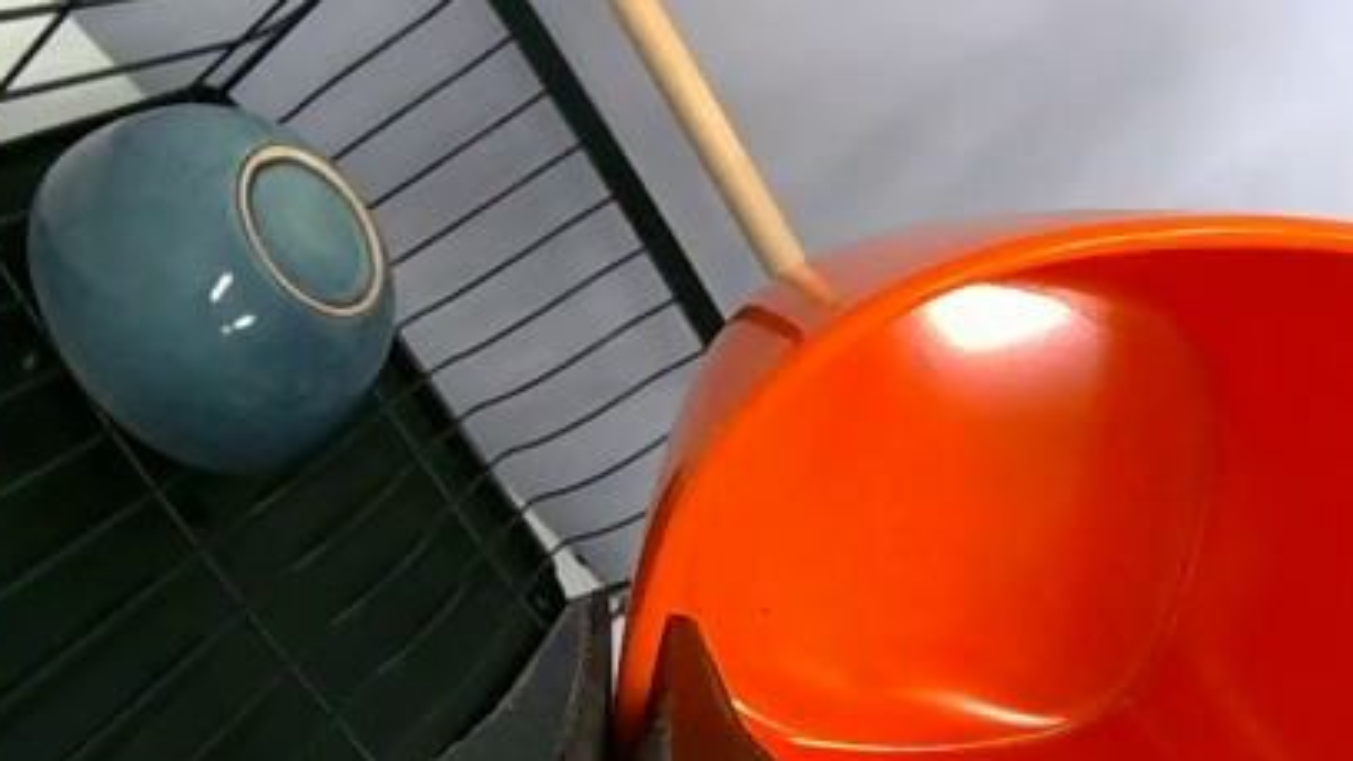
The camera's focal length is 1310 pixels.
Q: From this photo, how wide is the dark blue bowl at (214,290) in metres?
A: 0.134 m
Q: the dish rack vs the orange bowl at (1181,559), which is further away
A: the dish rack
Q: how far the dark blue bowl at (214,290) from the orange bowl at (1181,559)
Give it in metres.
A: 0.345 m
